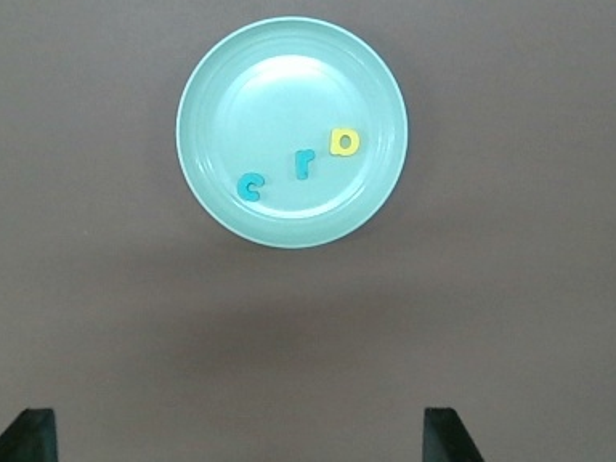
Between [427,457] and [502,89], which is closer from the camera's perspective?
[427,457]

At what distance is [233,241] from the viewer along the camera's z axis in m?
0.567

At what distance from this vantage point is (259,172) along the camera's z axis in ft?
1.801

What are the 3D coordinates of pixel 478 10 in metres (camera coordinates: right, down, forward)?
(0.149, -0.193, 0.536)

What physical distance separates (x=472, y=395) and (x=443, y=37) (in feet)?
1.094

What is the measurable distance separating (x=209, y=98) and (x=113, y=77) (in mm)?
89

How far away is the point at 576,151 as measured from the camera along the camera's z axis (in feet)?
1.855

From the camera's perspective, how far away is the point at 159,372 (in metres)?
0.589

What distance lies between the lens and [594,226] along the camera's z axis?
1.902 feet

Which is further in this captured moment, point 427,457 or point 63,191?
point 63,191

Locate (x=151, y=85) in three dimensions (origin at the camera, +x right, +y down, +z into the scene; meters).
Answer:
(-0.138, -0.128, 0.535)

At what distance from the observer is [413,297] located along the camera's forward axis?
1.920 ft

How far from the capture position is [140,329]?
1.901 feet

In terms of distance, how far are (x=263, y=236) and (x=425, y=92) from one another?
0.192 metres

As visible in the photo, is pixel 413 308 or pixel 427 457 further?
pixel 413 308

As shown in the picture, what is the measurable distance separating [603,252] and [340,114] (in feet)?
0.904

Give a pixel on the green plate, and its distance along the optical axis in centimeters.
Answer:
[276,84], 53.6 centimeters

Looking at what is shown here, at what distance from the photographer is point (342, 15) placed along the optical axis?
53.1 centimetres
